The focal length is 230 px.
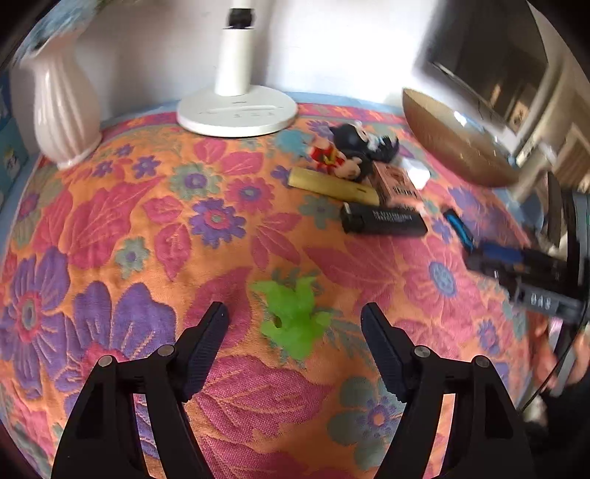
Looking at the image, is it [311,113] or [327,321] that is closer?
[327,321]

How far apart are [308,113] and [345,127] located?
0.10m

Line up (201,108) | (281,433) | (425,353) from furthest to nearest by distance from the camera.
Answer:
(201,108)
(281,433)
(425,353)

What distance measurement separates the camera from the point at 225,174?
0.600 feet

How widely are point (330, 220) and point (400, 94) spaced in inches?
20.12

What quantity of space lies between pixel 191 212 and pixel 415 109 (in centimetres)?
32.5

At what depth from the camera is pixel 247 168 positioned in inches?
7.55

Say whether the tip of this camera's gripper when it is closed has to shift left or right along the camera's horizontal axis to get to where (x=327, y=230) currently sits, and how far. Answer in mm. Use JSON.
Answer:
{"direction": "right", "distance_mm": 26}

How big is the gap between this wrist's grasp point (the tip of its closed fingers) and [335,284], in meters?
0.03

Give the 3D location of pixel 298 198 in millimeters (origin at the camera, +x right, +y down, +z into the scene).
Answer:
(5, -38, 181)

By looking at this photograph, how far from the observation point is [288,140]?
22.9 centimetres

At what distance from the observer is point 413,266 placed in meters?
0.17

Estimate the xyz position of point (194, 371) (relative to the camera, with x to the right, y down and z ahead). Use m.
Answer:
(-0.035, 0.045, 0.067)

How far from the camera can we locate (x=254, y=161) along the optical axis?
7.82 inches

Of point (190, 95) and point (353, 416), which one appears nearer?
point (353, 416)

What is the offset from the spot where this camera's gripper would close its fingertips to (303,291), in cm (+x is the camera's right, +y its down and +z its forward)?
(0.7, -0.7, 0.7)

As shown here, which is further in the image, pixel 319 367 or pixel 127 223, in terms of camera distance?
pixel 127 223

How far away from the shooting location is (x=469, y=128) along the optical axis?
34.2 cm

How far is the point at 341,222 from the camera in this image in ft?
0.57

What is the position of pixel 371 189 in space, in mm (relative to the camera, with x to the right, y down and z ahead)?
(71, -51, 192)

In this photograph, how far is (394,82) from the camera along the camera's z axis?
39.7 cm

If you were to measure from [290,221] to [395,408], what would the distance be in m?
0.15

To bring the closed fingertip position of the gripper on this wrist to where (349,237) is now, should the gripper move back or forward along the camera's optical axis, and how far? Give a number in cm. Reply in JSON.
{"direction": "forward", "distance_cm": 3.8}

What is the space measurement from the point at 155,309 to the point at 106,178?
14.7 cm

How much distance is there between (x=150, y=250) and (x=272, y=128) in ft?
0.59

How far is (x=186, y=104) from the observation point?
0.22 metres

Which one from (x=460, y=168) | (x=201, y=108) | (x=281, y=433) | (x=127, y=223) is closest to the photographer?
(x=281, y=433)
